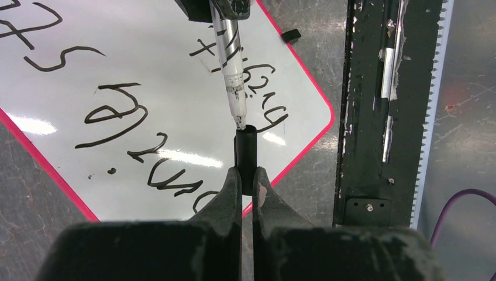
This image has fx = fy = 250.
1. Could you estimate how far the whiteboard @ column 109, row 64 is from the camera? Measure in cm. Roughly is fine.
23 centimetres
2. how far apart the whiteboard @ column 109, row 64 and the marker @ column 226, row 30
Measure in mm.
185 millimetres
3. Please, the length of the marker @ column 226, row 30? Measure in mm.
51 millimetres
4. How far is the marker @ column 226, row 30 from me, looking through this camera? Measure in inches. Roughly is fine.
4 inches
